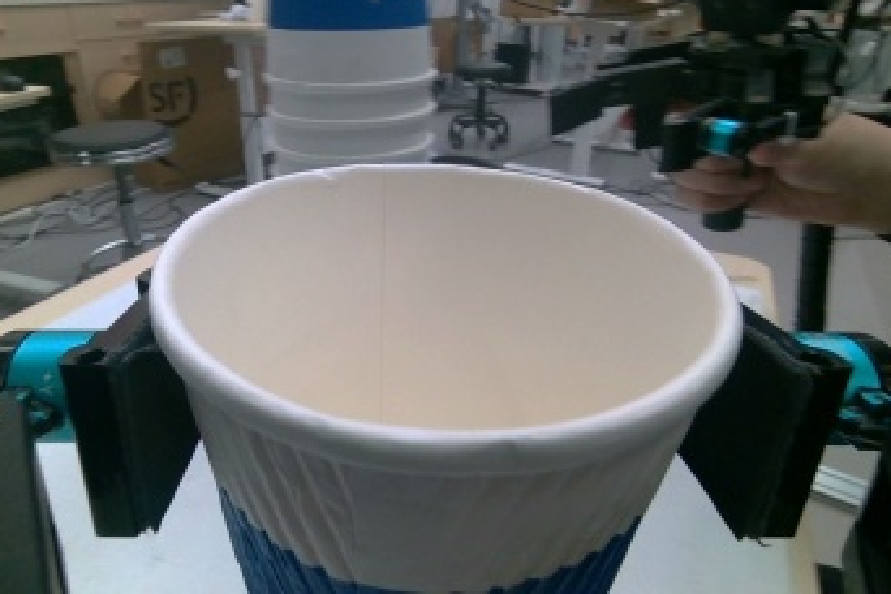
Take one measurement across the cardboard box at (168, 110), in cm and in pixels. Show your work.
True size ≈ 62.5 cm
Endpoints: (159, 40), (178, 185)
Size in pixels = √((178 - 159)² + (185 - 40)²) = 146 px
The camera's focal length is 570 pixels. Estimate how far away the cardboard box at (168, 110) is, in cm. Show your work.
Distance from the camera = focal length · true size / size in pixels = 570 · 62.5 / 146 = 244.0 cm
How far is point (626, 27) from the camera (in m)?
2.201
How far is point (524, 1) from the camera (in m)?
2.460
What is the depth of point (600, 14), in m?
2.188
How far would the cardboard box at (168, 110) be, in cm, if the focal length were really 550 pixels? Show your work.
Distance from the camera = focal length · true size / size in pixels = 550 · 62.5 / 146 = 235.4 cm
